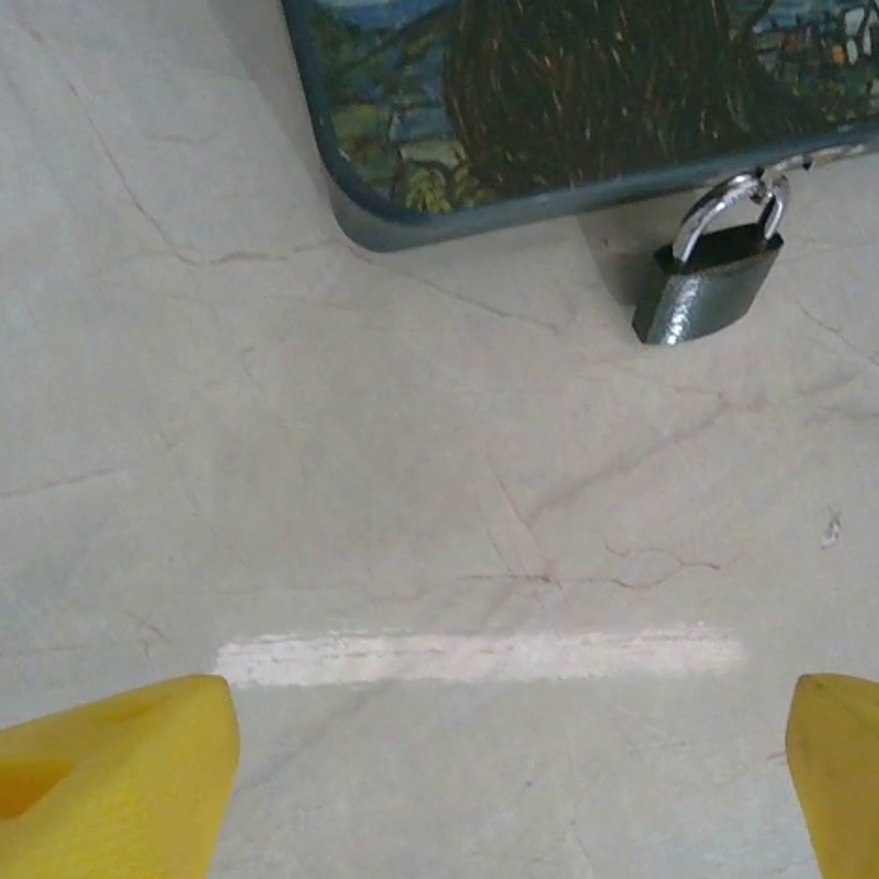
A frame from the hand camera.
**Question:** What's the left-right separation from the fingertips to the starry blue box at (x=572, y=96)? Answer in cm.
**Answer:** right: 0.9 centimeters

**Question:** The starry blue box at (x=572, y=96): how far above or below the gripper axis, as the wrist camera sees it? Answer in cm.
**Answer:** up: 7.0 centimeters

